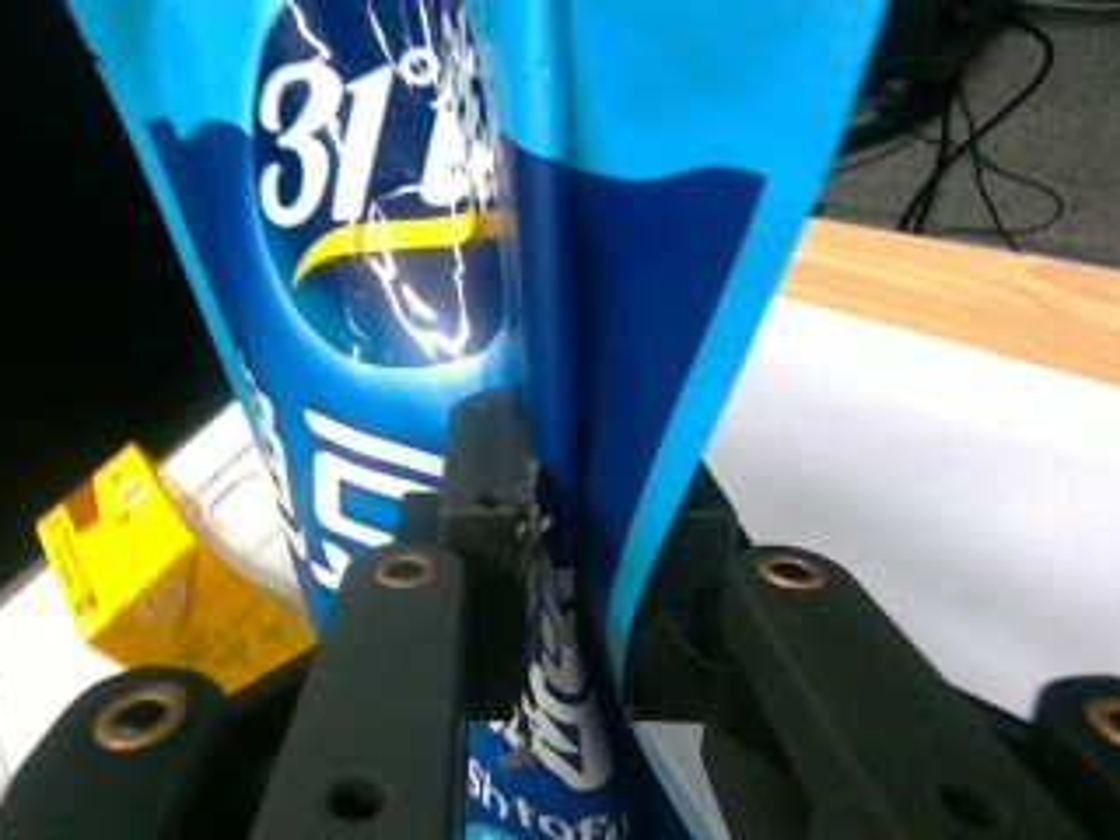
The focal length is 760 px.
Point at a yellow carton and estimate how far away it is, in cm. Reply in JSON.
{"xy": [166, 610], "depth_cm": 21.7}
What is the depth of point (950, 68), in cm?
132.5
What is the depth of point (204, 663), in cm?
23.4
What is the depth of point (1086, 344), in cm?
29.9
